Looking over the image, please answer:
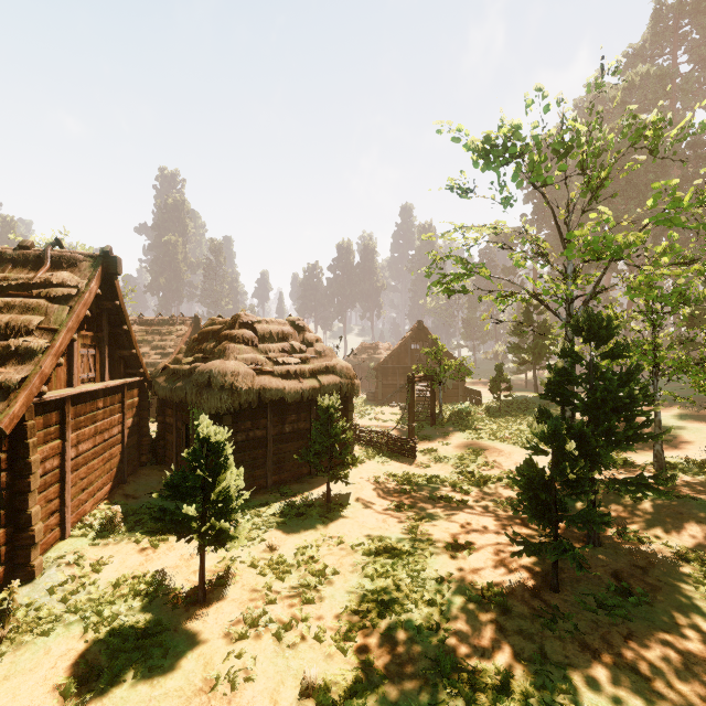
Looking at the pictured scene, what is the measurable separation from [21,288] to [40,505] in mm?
5719

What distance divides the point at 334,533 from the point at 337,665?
423cm

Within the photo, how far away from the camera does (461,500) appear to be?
40.5 ft

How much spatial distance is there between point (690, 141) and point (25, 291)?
53877mm

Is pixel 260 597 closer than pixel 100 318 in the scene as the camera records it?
Yes

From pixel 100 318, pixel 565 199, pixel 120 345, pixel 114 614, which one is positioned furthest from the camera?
pixel 565 199

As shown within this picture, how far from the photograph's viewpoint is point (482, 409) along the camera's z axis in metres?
26.1

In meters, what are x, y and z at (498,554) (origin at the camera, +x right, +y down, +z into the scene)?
(3.66, 5.08, 8.91)

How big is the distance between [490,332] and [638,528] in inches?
2510

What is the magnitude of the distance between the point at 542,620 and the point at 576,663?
3.07 ft

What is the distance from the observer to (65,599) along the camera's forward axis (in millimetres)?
7109

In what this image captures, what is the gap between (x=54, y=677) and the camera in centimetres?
550

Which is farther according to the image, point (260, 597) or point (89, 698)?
point (260, 597)

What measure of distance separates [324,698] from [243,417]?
847cm

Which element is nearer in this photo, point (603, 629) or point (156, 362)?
point (603, 629)

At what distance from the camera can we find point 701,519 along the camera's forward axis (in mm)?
9859

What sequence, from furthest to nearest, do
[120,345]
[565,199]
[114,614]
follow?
[565,199]
[120,345]
[114,614]

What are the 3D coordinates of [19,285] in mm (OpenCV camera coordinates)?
(-9054, -1841, 9578)

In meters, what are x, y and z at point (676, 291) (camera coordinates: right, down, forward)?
(12.81, -2.42, 13.97)

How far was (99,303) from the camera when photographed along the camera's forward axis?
464 inches

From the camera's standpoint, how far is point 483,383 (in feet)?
149

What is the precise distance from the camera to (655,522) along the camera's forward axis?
1016cm

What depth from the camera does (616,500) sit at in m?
11.6
